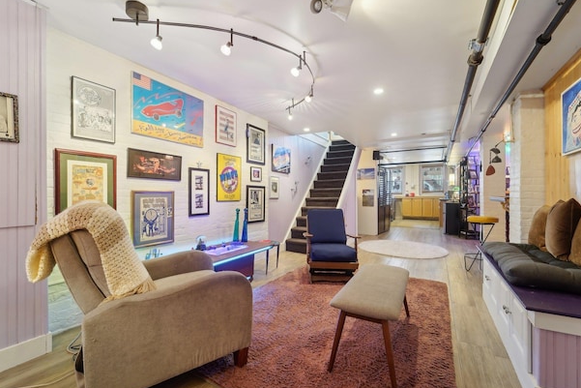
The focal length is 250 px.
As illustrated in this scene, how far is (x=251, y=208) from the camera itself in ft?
14.2

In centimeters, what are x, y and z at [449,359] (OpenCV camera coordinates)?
(115, 120, 184)

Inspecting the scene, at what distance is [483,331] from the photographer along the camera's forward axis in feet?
7.36

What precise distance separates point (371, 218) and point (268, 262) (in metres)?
4.20

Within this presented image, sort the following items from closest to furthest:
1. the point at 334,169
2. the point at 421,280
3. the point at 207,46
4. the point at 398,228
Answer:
the point at 207,46
the point at 421,280
the point at 334,169
the point at 398,228

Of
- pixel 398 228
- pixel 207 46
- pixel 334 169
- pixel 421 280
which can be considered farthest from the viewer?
pixel 398 228

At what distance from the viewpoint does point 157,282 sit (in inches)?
70.5

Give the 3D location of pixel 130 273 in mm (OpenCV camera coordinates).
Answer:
(-864, 430, 1347)

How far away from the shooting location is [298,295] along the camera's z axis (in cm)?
297

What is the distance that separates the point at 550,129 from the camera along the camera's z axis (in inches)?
106

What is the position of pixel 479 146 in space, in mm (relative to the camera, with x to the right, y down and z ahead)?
(4342, -1081, 5890)

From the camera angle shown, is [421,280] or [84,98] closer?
[84,98]

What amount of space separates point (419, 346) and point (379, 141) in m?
5.19

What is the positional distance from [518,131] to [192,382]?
4.07 m

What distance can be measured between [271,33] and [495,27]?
1910 mm

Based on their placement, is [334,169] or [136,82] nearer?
[136,82]

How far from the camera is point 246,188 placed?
4227 mm

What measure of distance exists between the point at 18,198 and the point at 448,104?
16.1 feet

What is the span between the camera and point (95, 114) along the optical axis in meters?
2.35

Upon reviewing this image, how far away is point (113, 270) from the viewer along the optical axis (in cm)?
129

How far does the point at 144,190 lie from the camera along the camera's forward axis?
274cm

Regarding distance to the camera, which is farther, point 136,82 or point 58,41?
point 136,82

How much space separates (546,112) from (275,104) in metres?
3.20
